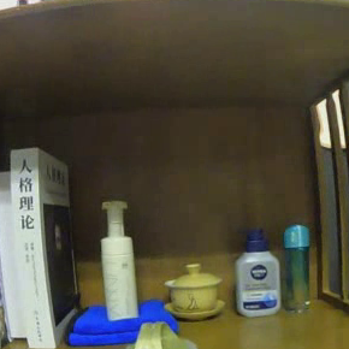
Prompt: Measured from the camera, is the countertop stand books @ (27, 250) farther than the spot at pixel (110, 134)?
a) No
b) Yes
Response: a)

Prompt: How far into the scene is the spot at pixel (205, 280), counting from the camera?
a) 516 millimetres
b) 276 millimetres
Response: a)

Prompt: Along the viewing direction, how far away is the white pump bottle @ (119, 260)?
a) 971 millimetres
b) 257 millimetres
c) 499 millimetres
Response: c)

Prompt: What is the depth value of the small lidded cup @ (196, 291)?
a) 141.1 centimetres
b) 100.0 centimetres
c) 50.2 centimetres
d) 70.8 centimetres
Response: c)

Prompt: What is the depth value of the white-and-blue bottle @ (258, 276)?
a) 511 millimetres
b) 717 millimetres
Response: a)

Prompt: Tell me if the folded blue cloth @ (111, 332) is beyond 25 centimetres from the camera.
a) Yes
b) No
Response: a)

